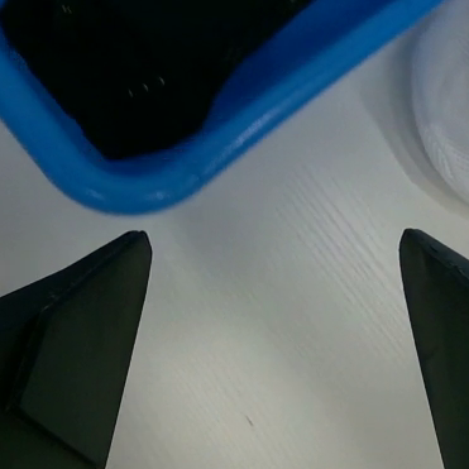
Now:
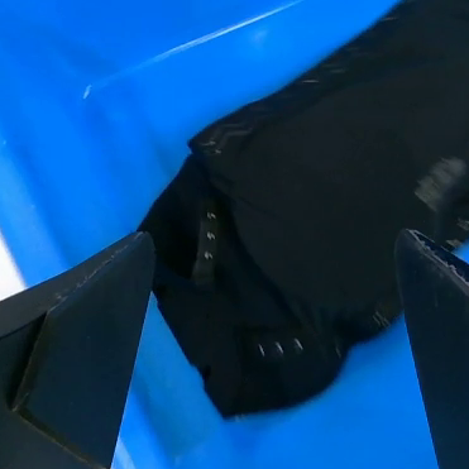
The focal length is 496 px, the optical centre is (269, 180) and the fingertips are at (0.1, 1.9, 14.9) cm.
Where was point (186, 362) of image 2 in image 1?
[63, 113]
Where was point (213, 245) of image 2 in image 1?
[70, 1]
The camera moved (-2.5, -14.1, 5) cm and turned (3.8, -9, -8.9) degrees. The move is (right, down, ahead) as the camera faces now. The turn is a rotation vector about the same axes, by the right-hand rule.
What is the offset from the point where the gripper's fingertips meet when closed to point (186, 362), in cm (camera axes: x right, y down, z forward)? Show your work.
Same point in image 1: (63, 113)
Lens distortion: small
Without the rotation = (63, 113) rotated by (-3.8, 9, 8.9) degrees = (160, 125)
Disparity in y = 125 - 362 = -237 px
Pixels from centre = 125 - 180 = -55 px
Depth = (focal length × move down - pixels from centre × move ahead) / disparity = (496 × (-14.1) - (-55) × 5) / (-237) = (-6993.6 - (-275)) / (-237) = -6718.6 / (-237) = 28.3 cm
Right of the camera = (x - centre x) × depth / focal length = (186 - 269) × 28.3 / 496 = -4.7 cm
Down from the camera = (y - centre y) × depth / focal length = (362 - 180) × 28.3 / 496 = 10.4 cm
From the fingertips = (right, down, depth) - fingertips = (-4.7, 10.4, 28.3) - (0.1, 1.9, 14.9) = (-4.8, 8.5, 13.4) cm
Between the fingers? no
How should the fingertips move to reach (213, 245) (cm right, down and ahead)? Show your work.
Same point in image 1: (70, 1)
Lens distortion: small
Without the rotation = (70, 1) rotated by (-3.8, 9, 8.9) degrees = (184, 23)
Disparity in y = 23 - 245 = -222 px
Pixels from centre = 23 - 180 = -157 px
Depth = (focal length × move down - pixels from centre × move ahead) / disparity = (496 × (-14.1) - (-157) × 5) / (-222) = (-6993.6 - (-785)) / (-222) = -6208.6 / (-222) = 28.0 cm
Right of the camera = (x - centre x) × depth / focal length = (213 - 269) × 28.0 / 496 = -3.2 cm
Down from the camera = (y - centre y) × depth / focal length = (245 - 180) × 28.0 / 496 = 3.7 cm
From the fingertips = (right, down, depth) - fingertips = (-3.2, 3.7, 28.0) - (0.1, 1.9, 14.9) = (-3.3, 1.8, 13.1) cm
Between the fingers? no
